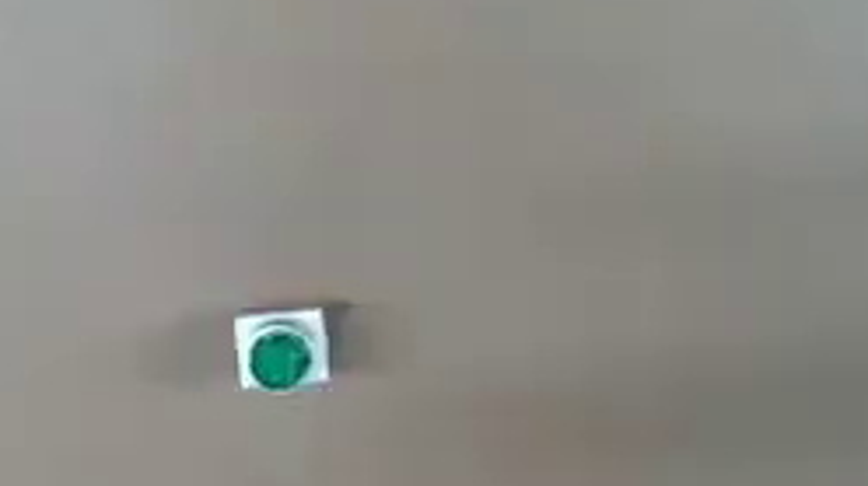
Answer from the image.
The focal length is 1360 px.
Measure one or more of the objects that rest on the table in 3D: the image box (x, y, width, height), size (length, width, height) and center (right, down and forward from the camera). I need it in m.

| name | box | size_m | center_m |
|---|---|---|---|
| white cube green button | [234, 308, 98, 87] | [0.036, 0.027, 0.077] | [-0.062, 0.041, 0.561] |

